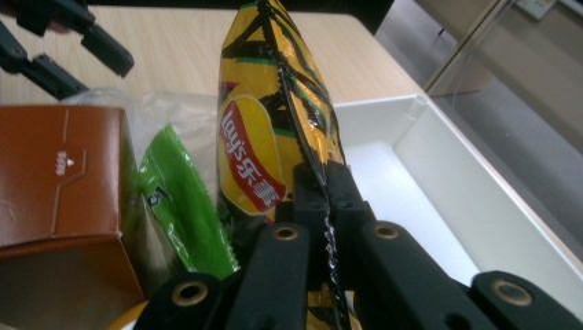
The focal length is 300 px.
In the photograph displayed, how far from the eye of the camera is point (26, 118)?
0.097m

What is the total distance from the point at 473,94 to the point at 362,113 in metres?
2.020

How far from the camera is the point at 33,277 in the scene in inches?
3.52

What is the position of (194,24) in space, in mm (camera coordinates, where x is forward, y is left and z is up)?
(481, 157, 229)

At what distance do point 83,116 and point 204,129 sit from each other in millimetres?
249

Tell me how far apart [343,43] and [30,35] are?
478mm

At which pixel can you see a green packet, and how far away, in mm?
(183, 206), 147 mm

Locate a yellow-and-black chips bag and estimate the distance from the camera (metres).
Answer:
[271,129], 0.124 metres

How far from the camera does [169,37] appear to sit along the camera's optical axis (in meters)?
0.443

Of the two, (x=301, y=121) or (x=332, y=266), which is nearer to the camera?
(x=332, y=266)

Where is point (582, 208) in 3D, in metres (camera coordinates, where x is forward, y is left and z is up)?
(1.573, -1.540, -0.226)

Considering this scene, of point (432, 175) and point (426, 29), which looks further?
point (426, 29)

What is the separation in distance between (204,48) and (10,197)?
0.416 meters

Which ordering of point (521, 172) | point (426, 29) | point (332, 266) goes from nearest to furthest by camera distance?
1. point (332, 266)
2. point (521, 172)
3. point (426, 29)

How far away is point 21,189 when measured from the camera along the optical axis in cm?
8.4

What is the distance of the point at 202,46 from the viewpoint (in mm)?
453

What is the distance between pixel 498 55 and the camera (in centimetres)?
141.5

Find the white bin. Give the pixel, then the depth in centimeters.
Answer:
[480,206], 33.6 centimeters

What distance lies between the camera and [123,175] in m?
0.101

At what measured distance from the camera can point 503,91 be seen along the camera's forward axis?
212.3 cm

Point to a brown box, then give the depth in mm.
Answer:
(59,179), 88 mm
